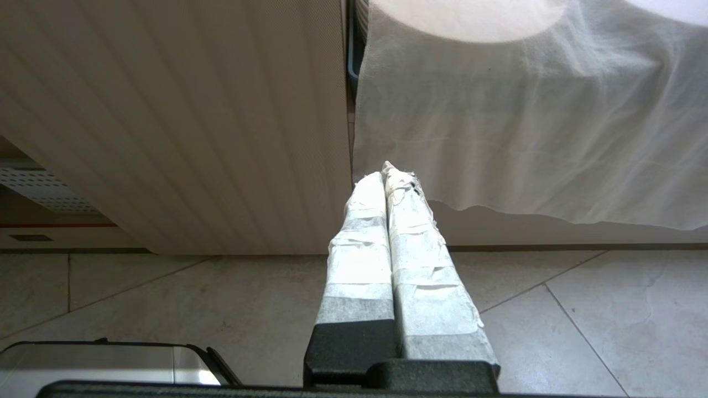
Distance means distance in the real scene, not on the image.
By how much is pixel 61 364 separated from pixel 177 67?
0.369m

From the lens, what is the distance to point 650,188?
0.480 metres

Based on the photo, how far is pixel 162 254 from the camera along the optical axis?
69.0cm

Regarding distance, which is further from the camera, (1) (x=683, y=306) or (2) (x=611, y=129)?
(1) (x=683, y=306)

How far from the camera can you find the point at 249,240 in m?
0.630

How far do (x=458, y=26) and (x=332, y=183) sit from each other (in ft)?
0.774

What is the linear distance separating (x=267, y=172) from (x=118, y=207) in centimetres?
26.9

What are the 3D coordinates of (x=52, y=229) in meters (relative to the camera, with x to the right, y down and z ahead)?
(-0.574, 0.056, 0.663)

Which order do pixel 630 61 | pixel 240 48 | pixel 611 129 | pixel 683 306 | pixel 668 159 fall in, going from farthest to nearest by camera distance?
pixel 683 306
pixel 668 159
pixel 611 129
pixel 630 61
pixel 240 48

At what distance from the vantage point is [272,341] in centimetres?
63.9

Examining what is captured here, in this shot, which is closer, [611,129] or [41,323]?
[611,129]

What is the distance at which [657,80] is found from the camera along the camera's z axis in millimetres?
348

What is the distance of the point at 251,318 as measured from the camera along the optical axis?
66.2 cm

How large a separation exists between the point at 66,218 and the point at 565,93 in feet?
2.836

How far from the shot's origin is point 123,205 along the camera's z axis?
1.735 ft

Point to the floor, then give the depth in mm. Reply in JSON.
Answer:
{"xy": [166, 299], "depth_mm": 689}

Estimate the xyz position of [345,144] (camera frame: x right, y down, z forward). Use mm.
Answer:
(-9, -64, 403)

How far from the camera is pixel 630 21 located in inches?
13.66
